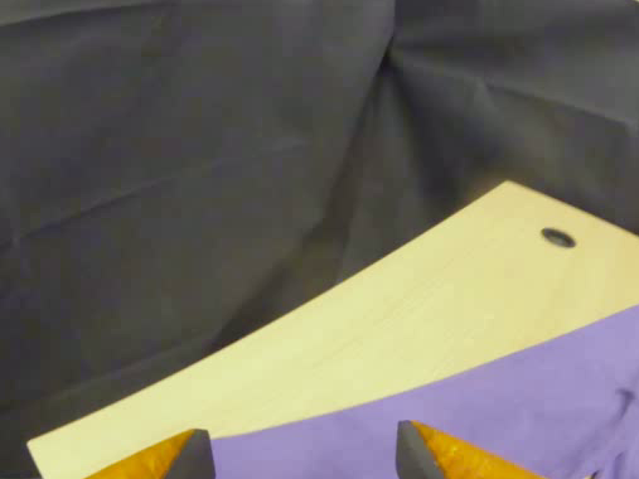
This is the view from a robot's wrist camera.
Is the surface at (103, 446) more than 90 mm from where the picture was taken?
yes
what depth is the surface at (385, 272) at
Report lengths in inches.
~18.0 in
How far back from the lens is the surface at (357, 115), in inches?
~39.2 in
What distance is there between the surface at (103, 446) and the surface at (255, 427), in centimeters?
~11.6 cm
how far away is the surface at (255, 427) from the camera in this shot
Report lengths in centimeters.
~26.2 cm
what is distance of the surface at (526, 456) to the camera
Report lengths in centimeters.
~23.8 cm
